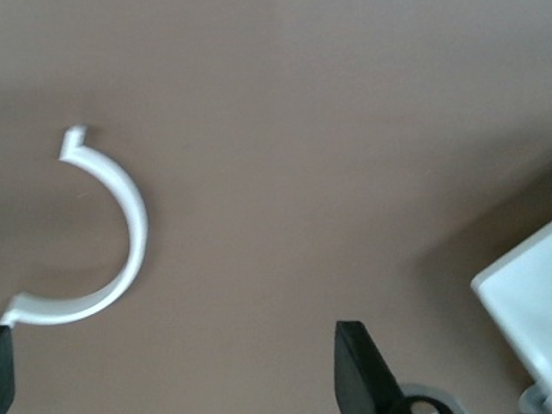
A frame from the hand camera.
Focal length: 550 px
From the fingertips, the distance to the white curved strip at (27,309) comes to 0.37 metres.
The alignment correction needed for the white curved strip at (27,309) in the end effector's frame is 0.16 metres to the left and 0.13 metres down.
